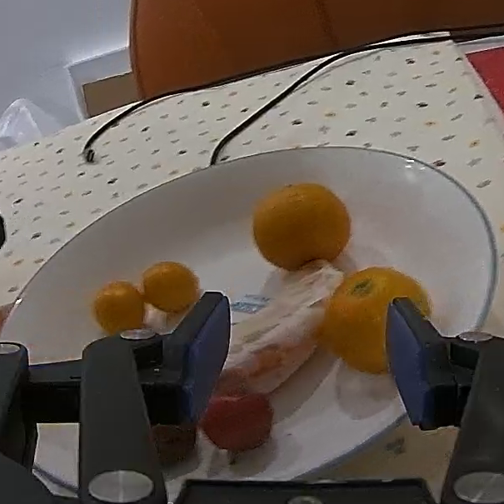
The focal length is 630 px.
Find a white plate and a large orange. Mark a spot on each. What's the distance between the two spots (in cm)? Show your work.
White plate: pixel (419, 224), depth ≈ 26.5 cm
Large orange: pixel (298, 224), depth ≈ 27.1 cm
Offset across the image ≈ 5.2 cm
Depth offset = 27.1 − 26.5 = 0.6 cm
Distance = √(offset across the image² + depth offset²) = √(5.2² + 0.6²) = 5.2 cm
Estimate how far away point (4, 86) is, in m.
1.821
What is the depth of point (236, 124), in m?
0.493
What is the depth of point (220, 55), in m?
0.653
